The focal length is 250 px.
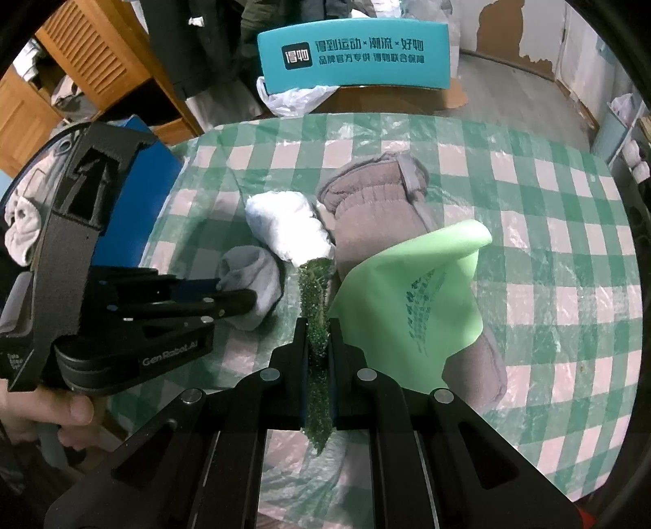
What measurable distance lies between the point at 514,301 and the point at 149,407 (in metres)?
0.35

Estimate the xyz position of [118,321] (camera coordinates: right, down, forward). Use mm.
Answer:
(-89, 26, 86)

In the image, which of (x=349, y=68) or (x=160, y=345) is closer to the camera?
(x=160, y=345)

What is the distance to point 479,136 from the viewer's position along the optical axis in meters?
0.20

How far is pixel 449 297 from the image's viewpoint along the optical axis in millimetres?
144

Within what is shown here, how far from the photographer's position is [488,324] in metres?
0.16

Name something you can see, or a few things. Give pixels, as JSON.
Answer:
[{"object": "green scouring cloth", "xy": [315, 309]}]

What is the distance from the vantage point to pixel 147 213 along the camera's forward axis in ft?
0.85

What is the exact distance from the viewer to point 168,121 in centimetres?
72.8

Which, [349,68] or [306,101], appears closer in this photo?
[349,68]

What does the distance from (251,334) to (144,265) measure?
0.525 feet

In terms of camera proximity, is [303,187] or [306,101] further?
[306,101]

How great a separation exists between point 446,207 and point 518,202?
8.3cm

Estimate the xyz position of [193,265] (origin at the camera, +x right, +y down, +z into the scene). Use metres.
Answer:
(-0.122, 0.002, 0.233)

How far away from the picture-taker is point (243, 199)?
251 millimetres

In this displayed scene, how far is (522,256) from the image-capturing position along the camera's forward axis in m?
0.17

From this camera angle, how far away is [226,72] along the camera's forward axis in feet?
1.40

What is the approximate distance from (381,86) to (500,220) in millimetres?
335
